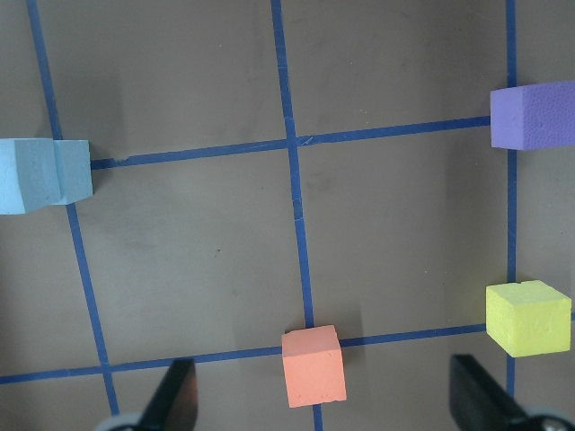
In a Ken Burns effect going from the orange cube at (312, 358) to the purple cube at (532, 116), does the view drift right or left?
right
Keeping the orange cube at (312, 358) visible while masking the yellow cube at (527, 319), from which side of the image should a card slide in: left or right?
right
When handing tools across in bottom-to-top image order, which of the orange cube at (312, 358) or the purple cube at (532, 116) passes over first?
the orange cube
